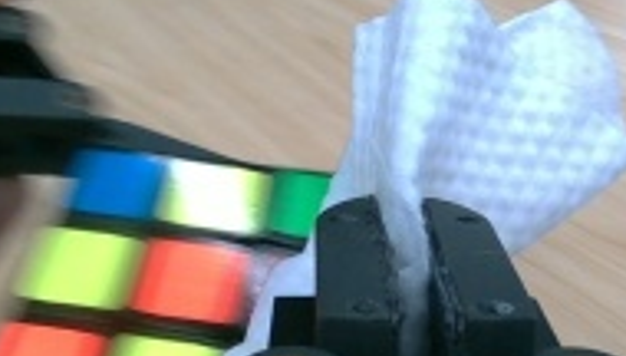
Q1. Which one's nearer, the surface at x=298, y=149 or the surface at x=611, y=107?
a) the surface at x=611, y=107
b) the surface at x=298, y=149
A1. a) the surface at x=611, y=107

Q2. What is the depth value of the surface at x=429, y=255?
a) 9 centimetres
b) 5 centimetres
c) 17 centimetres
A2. a) 9 centimetres

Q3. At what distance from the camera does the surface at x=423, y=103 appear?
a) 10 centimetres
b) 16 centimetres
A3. a) 10 centimetres

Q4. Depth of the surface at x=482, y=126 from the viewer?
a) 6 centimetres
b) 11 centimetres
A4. b) 11 centimetres

